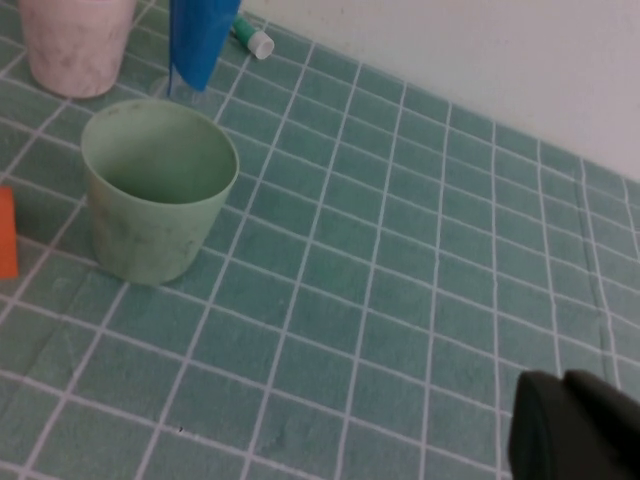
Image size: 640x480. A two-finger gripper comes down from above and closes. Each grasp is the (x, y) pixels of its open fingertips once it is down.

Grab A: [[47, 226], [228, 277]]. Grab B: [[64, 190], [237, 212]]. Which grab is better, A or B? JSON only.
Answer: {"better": "B", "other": "slips"}

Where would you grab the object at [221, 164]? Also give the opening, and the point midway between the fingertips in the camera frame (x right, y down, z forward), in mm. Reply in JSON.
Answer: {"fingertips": [[68, 169], [235, 208]], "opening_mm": 90, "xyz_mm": [-86, -32, 332]}

